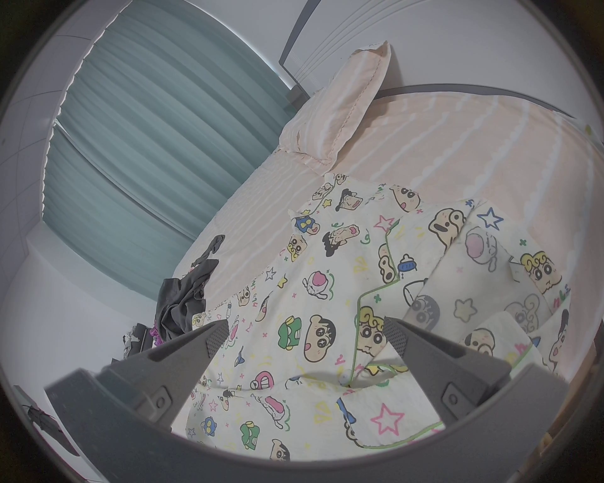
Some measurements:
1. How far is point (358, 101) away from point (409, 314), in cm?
50.2 centimetres.
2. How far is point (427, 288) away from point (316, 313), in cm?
13.0 centimetres.
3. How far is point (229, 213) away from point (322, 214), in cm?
72.7 centimetres.
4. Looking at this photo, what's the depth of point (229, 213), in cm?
86.2 centimetres.
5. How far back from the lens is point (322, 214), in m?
0.296 metres.
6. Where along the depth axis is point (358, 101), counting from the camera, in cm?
34.3 centimetres.
